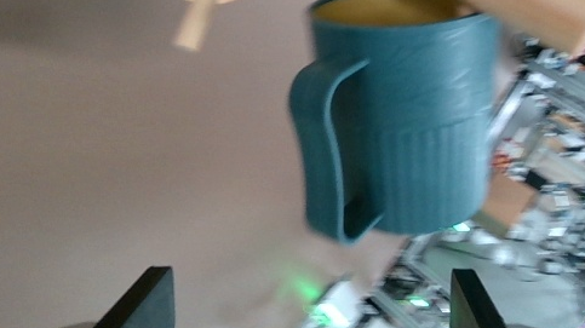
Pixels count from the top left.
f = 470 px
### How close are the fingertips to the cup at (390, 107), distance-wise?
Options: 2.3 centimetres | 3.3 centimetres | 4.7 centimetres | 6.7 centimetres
6.7 centimetres

